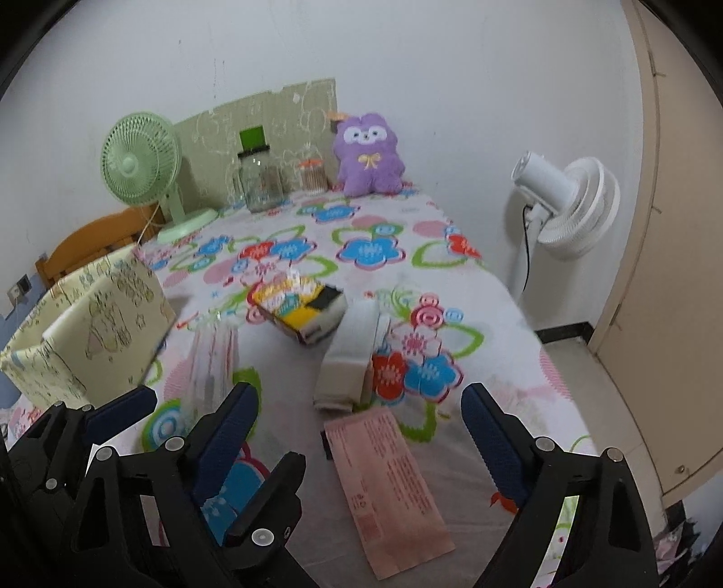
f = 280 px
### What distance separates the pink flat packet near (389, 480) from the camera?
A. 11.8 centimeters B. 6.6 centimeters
A.

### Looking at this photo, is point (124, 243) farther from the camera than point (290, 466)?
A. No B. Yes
B.

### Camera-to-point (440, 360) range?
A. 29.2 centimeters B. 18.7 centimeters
B.

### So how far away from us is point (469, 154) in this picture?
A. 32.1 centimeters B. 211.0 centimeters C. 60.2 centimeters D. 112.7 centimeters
C.

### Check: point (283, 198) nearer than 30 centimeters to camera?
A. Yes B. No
B.

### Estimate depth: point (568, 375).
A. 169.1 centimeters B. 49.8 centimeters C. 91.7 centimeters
C.

